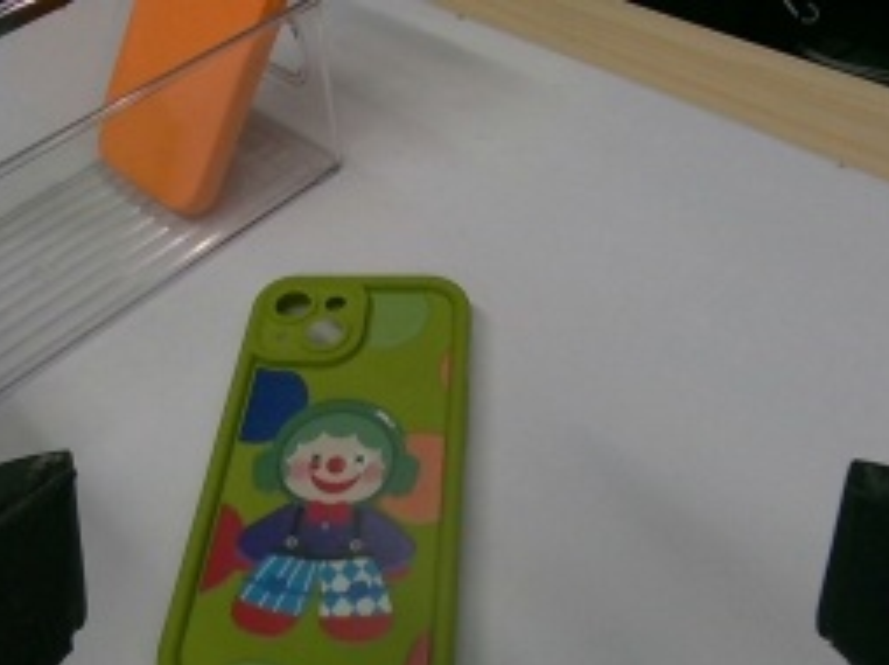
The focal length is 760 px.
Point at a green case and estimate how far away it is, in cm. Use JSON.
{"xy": [309, 631], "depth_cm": 19.5}
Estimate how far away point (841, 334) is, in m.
0.245
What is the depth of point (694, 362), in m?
0.245
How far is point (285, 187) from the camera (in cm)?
32.1
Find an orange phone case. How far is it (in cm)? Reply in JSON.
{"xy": [169, 134], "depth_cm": 30.8}
